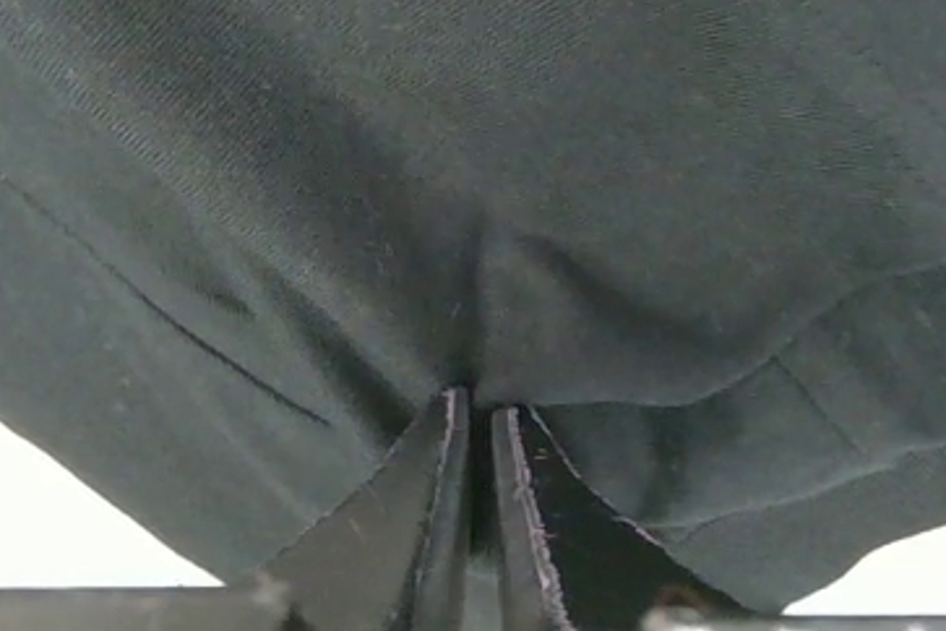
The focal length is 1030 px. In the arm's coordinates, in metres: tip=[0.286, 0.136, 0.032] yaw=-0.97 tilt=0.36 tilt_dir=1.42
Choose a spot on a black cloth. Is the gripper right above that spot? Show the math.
Black cloth: pixel (754, 61)
Spot straight below the gripper: (477, 416)
Error right in the image ≈ 0.030 m
Error up in the image ≈ 0.057 m
Image right, in the arm's axes = (cos(yaw), sin(yaw)) = (cos(-0.97), sin(-0.97)) = (0.565, -0.825)
Image up, in the arm's axes = (-sin(yaw), cos(yaw)) = (0.825, 0.565)
Move = error right × image right + error up × image up = 0.030 × (0.565, -0.825) + 0.057 × (0.825, 0.565) = (0.064, 0.007) m
Target = tip + move = (0.286, 0.136) + (0.064, 0.007) = (0.350, 0.143) m
Distance to move = √(0.064² + 0.007²) = 0.064 m
Lined up (within 0.02 m)? 0.064 ≥ 0.02, so no
